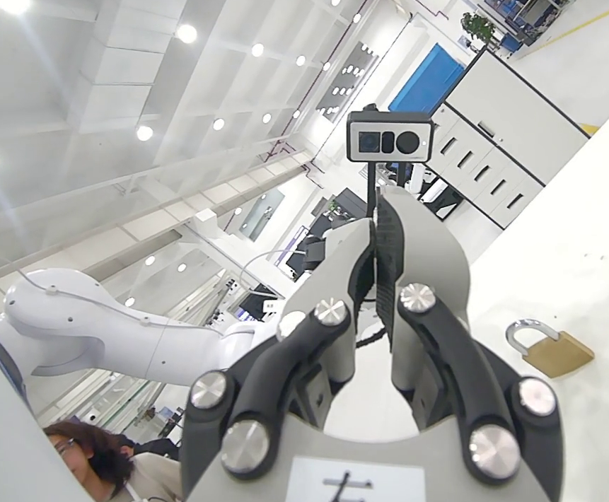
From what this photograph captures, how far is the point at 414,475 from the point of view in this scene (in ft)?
0.188

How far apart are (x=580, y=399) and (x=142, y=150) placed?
479.1 cm

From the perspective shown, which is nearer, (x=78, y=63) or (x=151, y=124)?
(x=78, y=63)

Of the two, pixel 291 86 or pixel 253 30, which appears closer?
pixel 253 30

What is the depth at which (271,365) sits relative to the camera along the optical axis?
78 millimetres

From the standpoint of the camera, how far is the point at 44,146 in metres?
3.286

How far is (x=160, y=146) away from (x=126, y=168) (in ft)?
1.601

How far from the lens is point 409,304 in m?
0.085

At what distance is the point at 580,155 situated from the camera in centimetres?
41.8

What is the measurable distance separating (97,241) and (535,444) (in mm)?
5101

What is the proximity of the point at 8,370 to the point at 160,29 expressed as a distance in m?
3.732

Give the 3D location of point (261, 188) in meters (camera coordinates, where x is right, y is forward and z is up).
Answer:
(-0.720, 6.184, 1.138)

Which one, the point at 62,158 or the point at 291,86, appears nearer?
the point at 62,158

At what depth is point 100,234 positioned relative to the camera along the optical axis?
4.580 meters

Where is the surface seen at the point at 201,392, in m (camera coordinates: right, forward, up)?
(-0.021, 0.077, -0.030)

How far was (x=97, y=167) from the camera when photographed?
3.960 meters

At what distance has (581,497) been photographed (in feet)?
0.602
